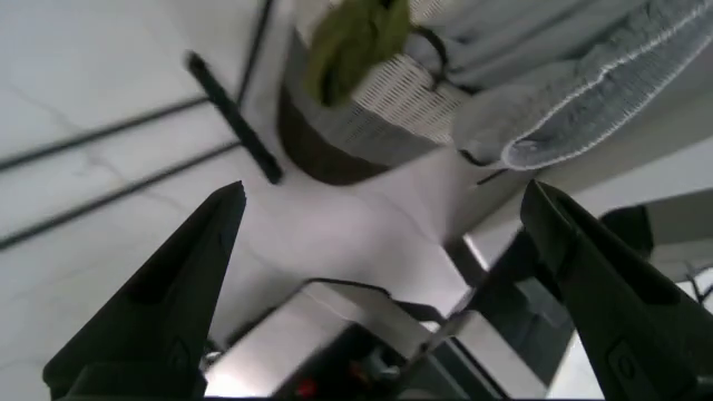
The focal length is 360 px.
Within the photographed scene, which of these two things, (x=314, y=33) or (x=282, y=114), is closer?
(x=314, y=33)

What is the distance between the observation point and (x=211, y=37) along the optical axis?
1.02 metres

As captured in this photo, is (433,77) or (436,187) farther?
(436,187)

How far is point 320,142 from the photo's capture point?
83.9 cm

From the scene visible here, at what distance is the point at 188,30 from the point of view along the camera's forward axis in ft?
3.26

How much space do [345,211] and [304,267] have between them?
0.20 meters

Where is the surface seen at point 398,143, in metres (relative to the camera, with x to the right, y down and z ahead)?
(0.096, -0.127, 0.802)

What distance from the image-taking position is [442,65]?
0.60 metres

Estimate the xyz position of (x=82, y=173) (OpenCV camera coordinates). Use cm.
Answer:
(-57.1, -5.7, 75.1)

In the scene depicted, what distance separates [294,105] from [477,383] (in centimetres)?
65.5

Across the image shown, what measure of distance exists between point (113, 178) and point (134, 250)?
0.17 m

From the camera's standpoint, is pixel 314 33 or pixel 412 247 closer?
pixel 314 33

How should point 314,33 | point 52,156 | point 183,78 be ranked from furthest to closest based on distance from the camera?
1. point 183,78
2. point 52,156
3. point 314,33

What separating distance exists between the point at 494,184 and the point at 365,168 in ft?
2.13

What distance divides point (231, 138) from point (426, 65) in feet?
1.78

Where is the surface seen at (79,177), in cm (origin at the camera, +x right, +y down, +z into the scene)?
(-57.3, -4.7, 74.4)

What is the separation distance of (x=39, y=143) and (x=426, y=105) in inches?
30.93

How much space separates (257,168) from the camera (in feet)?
3.06

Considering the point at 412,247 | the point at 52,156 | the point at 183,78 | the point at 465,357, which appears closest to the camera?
the point at 465,357

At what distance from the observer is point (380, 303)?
2.237 ft

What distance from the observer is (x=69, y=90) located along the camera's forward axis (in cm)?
79.9

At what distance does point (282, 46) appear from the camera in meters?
1.12

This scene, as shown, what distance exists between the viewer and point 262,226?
0.88 m
